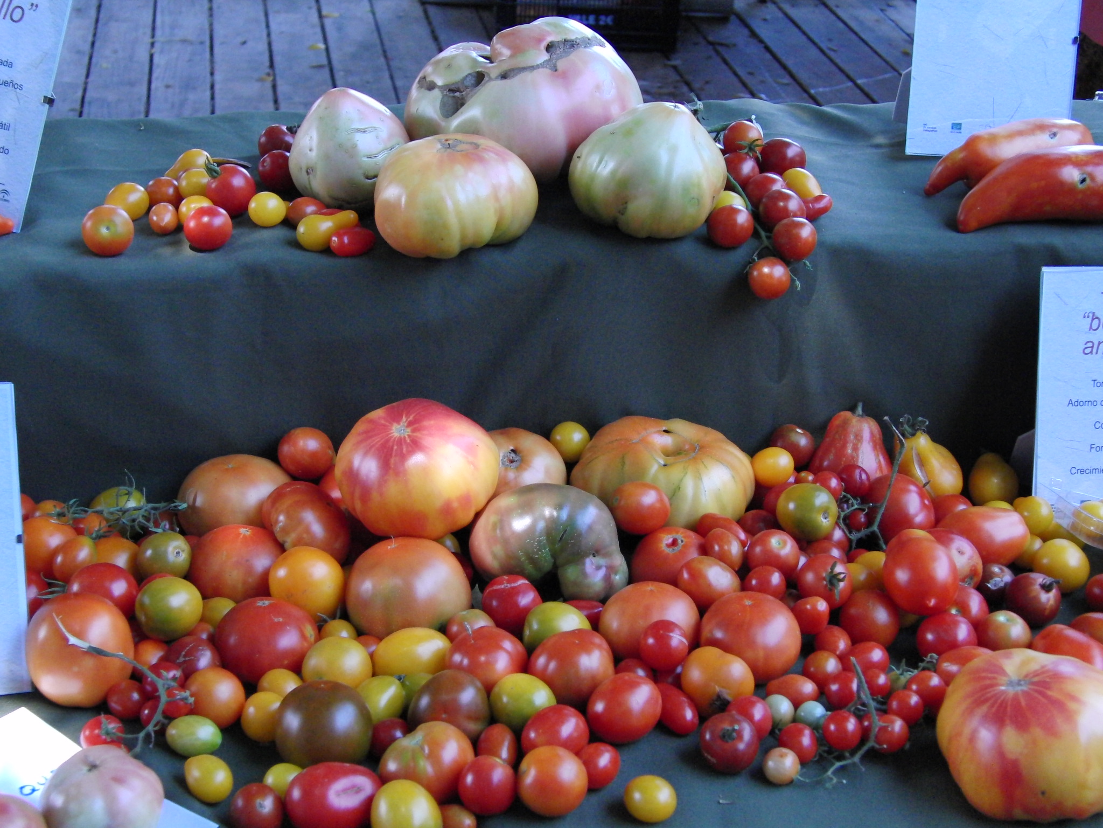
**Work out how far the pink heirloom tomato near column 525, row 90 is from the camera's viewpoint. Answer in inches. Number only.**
39.9

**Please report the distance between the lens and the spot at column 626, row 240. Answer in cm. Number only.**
101.7

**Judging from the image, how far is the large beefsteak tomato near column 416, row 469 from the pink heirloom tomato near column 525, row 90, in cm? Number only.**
26.5

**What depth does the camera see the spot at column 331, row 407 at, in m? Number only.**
1.025

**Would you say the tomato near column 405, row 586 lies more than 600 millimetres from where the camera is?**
yes

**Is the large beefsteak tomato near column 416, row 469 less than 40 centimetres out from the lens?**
no

